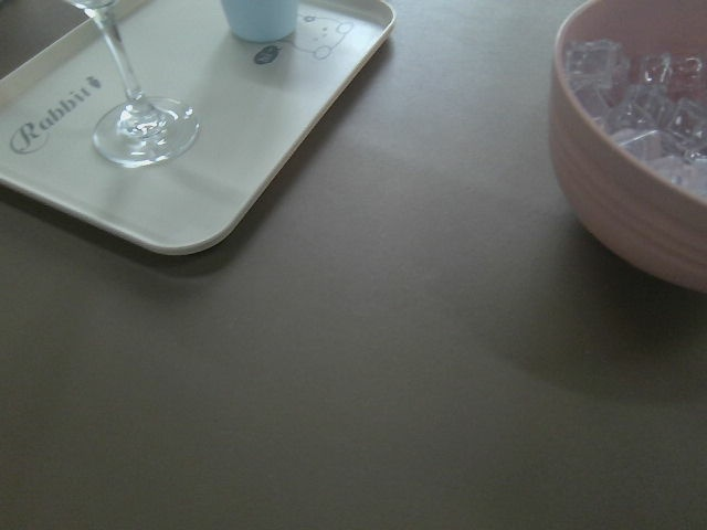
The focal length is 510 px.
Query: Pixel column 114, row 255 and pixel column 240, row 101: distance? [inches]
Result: About 6.5 in.
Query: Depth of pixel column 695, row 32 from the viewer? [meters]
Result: Estimated at 0.304 m.
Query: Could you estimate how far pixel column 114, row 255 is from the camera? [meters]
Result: Somewhere near 0.315 m.
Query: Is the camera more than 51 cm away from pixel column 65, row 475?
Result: nope
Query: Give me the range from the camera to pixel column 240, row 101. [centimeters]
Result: About 40.8 cm.
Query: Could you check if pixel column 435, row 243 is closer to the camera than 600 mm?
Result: yep
